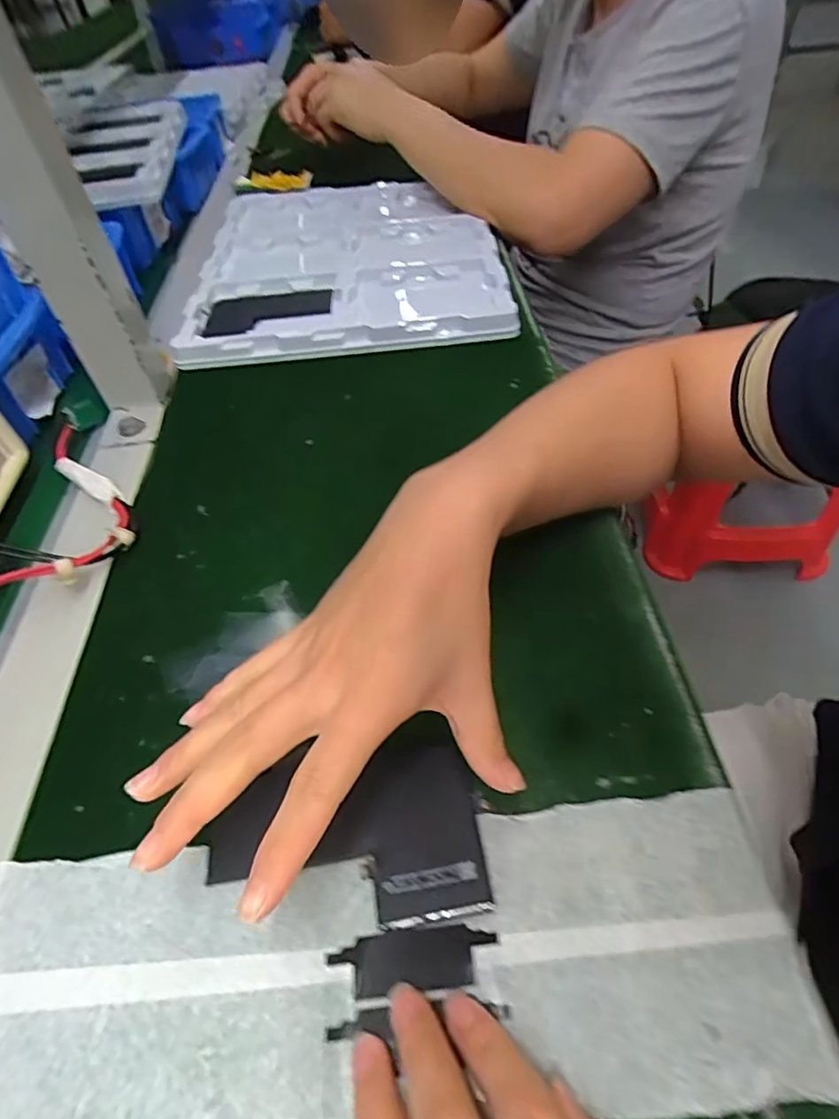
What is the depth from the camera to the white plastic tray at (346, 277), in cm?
55.2
